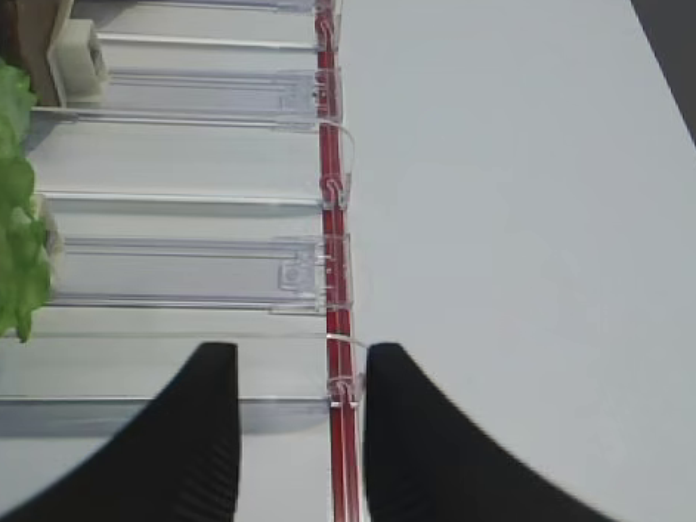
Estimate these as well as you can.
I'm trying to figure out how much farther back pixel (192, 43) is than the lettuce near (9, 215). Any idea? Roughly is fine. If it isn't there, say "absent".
184 mm
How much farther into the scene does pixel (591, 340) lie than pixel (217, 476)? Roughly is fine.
233 mm
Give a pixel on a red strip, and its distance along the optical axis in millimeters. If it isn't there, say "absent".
(333, 194), 362 mm
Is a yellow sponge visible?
No
